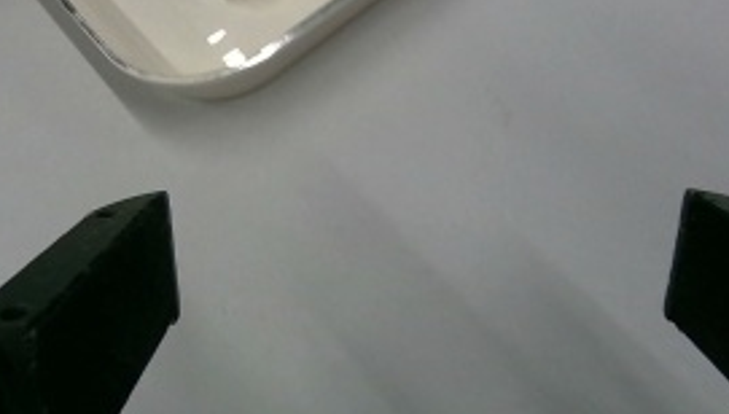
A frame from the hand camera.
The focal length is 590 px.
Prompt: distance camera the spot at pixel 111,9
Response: 0.172 meters

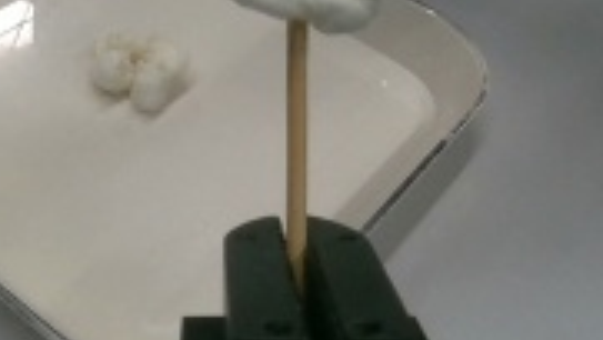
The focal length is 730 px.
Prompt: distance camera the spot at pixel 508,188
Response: 0.208 meters

